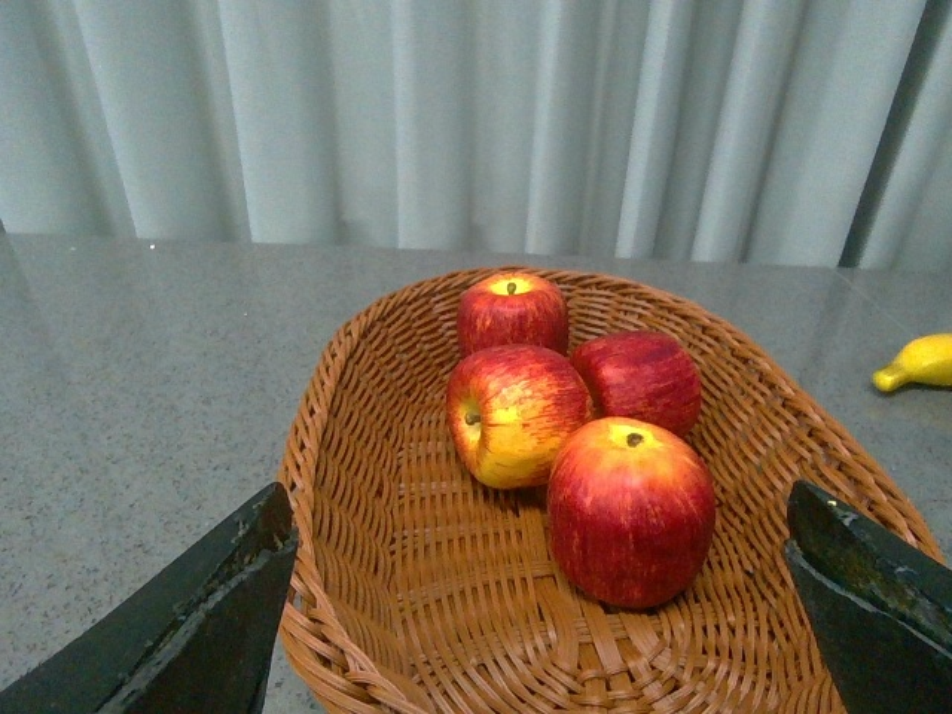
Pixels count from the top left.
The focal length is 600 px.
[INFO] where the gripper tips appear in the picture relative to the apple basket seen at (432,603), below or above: above
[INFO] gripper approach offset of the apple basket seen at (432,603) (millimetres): 84
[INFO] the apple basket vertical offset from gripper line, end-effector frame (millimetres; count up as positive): -136
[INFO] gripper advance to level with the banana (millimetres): 280
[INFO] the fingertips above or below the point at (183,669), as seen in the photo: above
